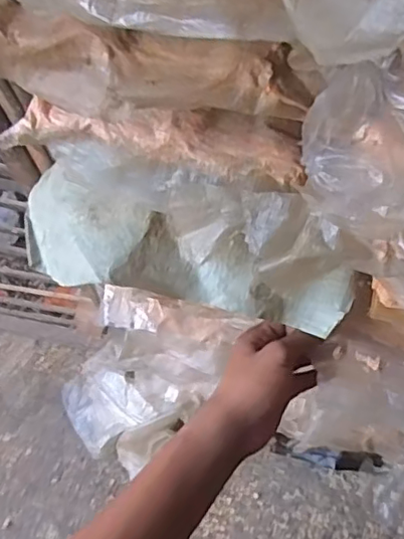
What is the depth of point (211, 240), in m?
0.408
